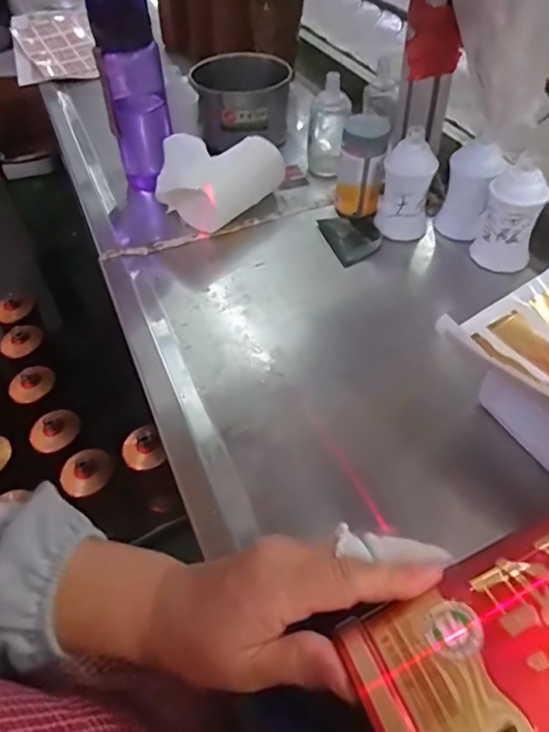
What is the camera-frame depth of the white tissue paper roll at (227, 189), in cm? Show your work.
Edge pixels: (156, 182), (282, 181)
Real size across the line of sight ≈ 15.5 cm
Size in pixels = √((282 - 156)² + (182 - 181)²) = 126 px
Focal length ≈ 540 px
Depth = focal length × real size / size in pixels = 540 × 15.5 / 126 = 66.4 cm
